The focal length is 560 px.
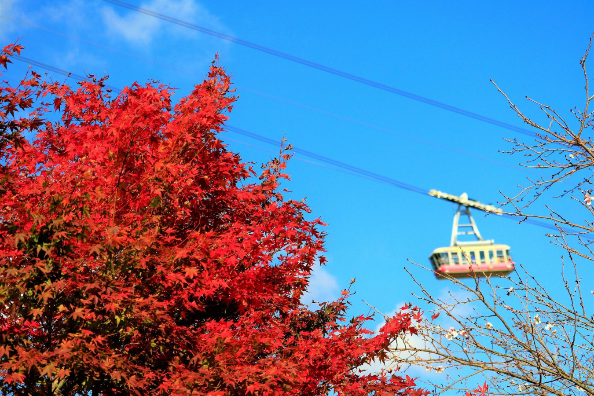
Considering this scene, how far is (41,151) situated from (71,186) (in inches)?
72.6

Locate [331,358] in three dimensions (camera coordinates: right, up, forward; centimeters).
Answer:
(47, -221, 763)

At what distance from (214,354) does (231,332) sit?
0.32 metres

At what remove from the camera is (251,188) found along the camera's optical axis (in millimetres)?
8273

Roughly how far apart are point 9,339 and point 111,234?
136 cm

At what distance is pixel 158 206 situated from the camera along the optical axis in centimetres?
659

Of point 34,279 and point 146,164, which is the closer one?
point 34,279

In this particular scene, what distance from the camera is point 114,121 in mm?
7055

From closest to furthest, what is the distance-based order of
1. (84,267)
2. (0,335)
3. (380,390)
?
(0,335)
(84,267)
(380,390)

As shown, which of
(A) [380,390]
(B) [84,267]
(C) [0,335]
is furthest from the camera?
(A) [380,390]

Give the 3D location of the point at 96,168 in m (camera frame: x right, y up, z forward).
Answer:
(-2.42, 0.35, 6.69)

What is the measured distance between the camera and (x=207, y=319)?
7.37 m

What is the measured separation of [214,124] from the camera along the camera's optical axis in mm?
7664

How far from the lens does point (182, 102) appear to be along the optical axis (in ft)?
27.8

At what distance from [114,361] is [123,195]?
1.98 meters

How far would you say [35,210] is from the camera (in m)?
6.02

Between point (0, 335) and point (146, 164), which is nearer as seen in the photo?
point (0, 335)

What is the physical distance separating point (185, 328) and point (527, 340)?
3.61 metres

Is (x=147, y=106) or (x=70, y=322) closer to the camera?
(x=70, y=322)

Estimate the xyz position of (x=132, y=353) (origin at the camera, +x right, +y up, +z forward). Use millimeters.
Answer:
(-1908, -1806, 6453)

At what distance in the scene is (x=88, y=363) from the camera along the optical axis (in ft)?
18.3

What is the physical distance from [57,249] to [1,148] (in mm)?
1322

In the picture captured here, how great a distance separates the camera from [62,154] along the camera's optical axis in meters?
7.91
